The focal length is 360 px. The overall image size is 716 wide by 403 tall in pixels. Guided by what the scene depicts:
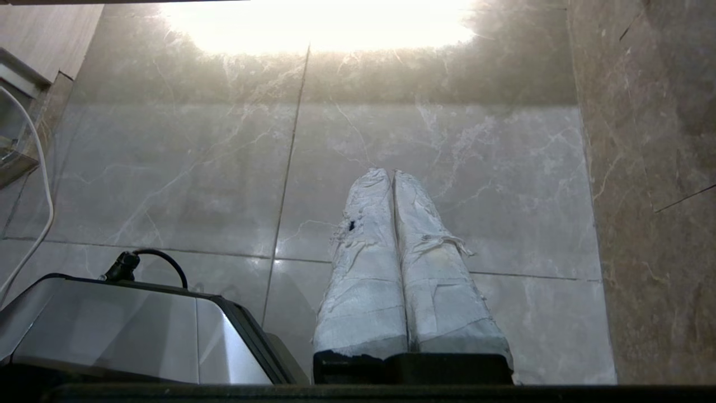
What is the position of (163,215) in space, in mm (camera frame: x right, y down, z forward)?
(-387, 24, 705)

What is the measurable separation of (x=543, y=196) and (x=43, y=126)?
3.411ft

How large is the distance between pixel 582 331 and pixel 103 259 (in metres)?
0.849

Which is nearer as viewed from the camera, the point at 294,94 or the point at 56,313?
the point at 56,313

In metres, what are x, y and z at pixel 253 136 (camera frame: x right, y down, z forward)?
(-0.223, -0.138, 0.747)

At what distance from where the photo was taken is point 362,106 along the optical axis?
2.450 feet

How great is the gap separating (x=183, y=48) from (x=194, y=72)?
0.273 ft

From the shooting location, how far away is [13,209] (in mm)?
730

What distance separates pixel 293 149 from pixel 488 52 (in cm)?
46.1

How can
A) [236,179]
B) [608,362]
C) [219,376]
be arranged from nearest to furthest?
1. [219,376]
2. [608,362]
3. [236,179]

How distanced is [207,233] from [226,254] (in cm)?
6.1

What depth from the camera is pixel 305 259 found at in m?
0.647

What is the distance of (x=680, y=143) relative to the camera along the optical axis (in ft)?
1.439

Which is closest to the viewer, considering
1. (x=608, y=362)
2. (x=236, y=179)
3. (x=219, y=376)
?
(x=219, y=376)

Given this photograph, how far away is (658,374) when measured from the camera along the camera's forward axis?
0.454m

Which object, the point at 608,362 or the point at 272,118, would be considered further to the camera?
the point at 272,118

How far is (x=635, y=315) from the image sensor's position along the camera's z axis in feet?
1.632

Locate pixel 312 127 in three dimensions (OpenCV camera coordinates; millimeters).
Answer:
(-99, -155, 740)

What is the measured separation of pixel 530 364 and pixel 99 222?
0.823m

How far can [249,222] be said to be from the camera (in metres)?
0.683

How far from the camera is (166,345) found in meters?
0.385

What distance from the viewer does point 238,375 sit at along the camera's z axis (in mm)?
377
